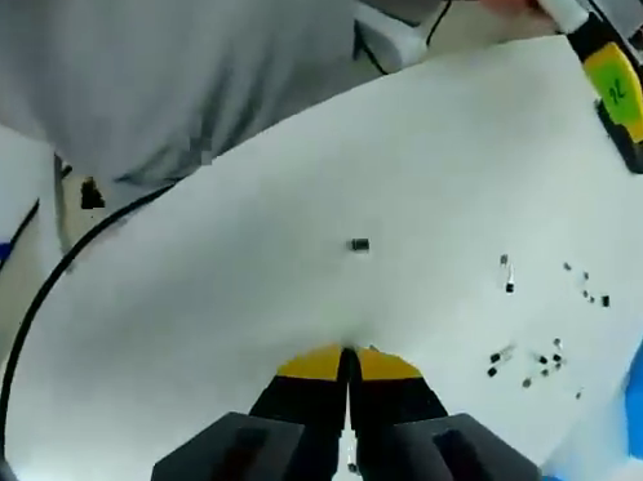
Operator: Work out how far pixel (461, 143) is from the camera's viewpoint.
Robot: About 0.148 m
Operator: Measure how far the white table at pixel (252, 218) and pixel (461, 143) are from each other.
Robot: About 0.134 m
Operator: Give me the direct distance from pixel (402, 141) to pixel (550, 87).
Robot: About 0.196 m
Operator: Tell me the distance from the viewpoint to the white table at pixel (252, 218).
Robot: About 0.141 m
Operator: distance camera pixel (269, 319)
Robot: About 0.129 m
